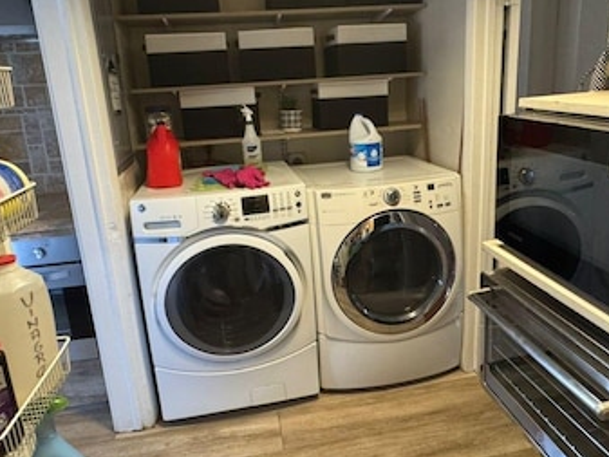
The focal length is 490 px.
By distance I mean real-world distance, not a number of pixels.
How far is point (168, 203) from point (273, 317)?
25.4 inches

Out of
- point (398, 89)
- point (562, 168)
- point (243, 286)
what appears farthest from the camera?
point (398, 89)

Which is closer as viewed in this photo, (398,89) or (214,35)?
(214,35)

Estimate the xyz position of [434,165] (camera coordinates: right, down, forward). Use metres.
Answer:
(0.65, -0.32, 2.41)

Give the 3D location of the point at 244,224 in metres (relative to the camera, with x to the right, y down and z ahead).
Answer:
(-0.23, -0.02, 1.92)

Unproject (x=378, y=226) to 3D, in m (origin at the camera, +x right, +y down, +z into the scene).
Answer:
(0.31, -0.01, 2.03)

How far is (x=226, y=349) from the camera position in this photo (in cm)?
205

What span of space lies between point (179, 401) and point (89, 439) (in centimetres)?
40

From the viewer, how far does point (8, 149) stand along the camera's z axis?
2839mm

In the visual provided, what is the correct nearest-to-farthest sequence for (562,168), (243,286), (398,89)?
(562,168) < (243,286) < (398,89)

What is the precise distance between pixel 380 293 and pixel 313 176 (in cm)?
62

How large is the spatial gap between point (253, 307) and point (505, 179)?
122 centimetres

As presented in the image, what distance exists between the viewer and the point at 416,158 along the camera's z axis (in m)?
2.63

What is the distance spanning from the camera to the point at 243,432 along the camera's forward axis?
210cm

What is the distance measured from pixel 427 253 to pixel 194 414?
122 cm

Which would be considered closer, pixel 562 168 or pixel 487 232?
pixel 562 168

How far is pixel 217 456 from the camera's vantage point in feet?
6.50

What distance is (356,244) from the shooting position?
6.68 ft

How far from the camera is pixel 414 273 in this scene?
87.2 inches

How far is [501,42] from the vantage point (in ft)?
6.31

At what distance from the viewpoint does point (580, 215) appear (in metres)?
0.94

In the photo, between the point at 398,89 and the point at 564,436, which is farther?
the point at 398,89

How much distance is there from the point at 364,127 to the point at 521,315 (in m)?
1.35
